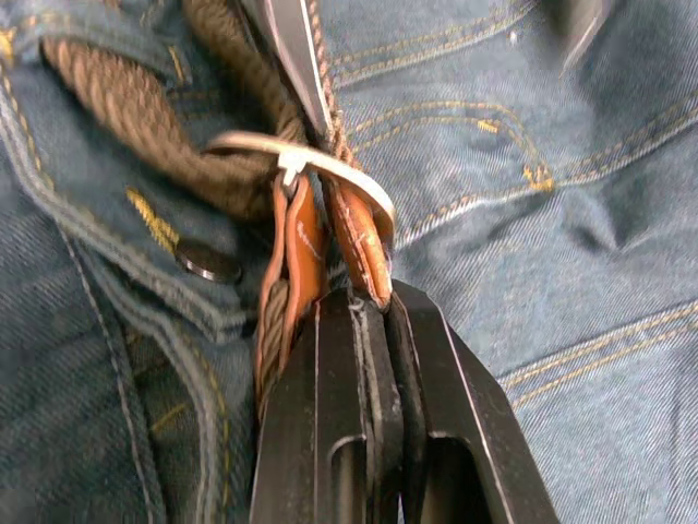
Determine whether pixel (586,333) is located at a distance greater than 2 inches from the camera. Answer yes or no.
yes
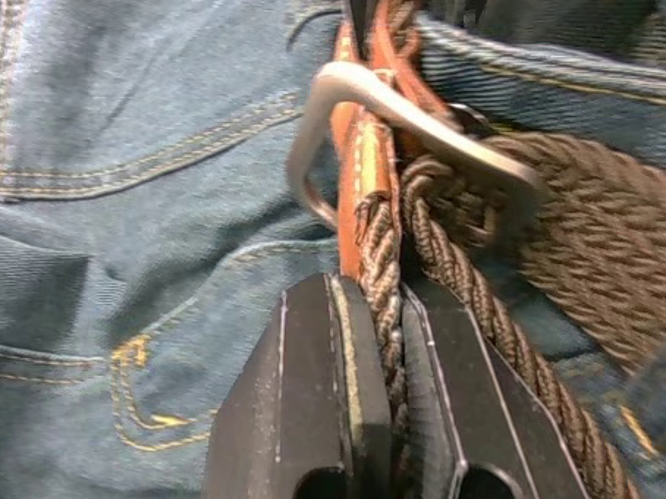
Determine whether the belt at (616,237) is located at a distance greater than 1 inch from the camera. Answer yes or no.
yes
